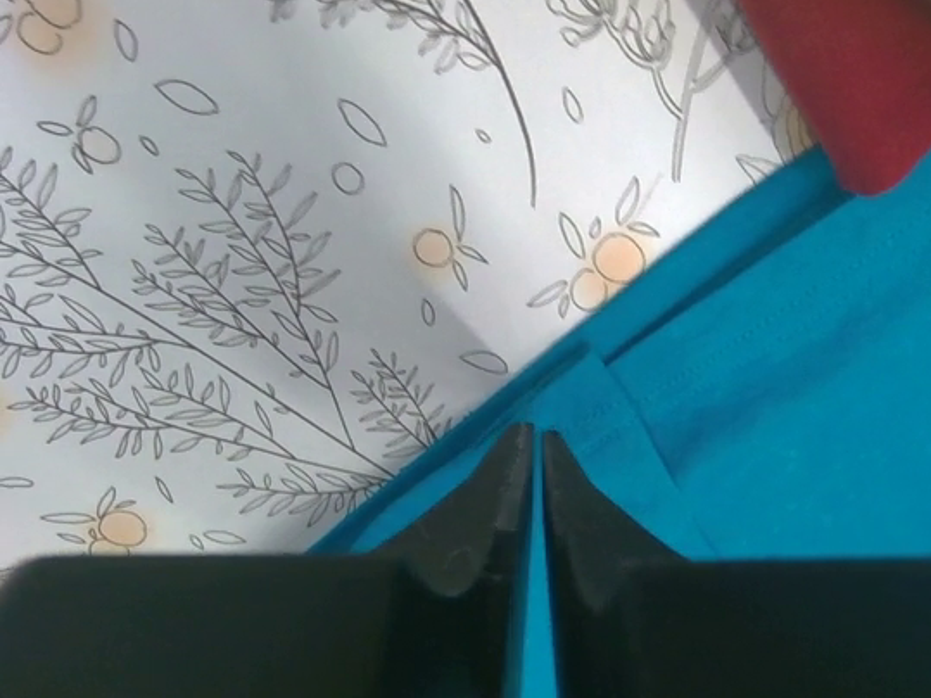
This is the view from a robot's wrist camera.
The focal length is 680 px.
I need the distance between the fingertips and the teal cloth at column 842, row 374. Use inches.
=> about 3.4 inches
